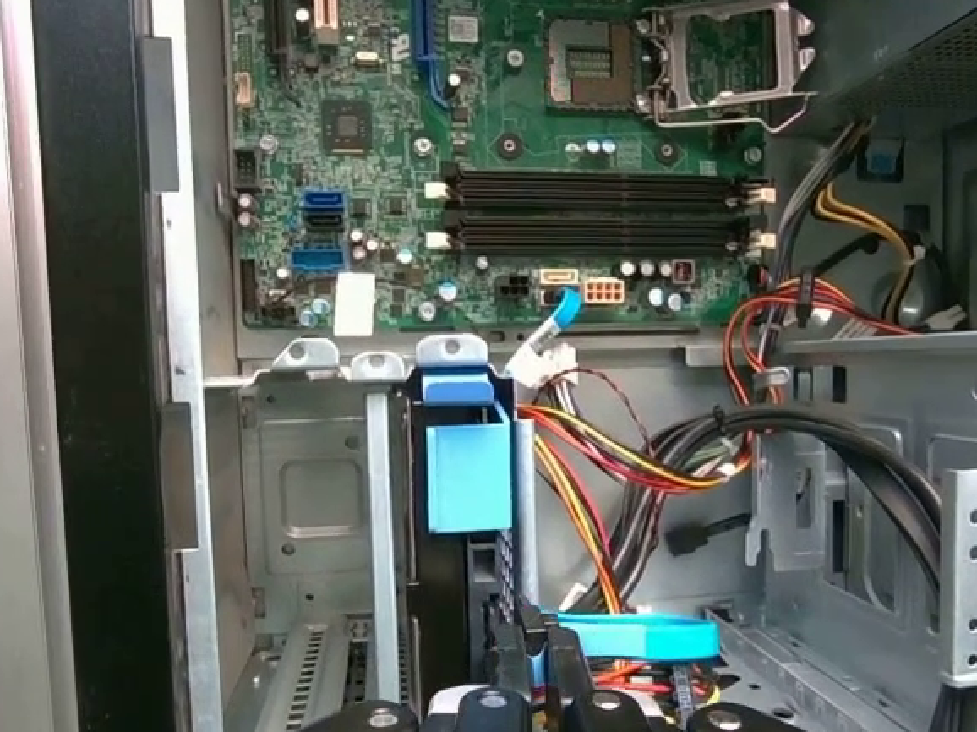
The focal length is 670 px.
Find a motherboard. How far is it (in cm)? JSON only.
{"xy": [453, 159], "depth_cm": 29.6}
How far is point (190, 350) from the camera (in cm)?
14.2
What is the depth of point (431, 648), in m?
0.168
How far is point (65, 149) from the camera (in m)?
0.130
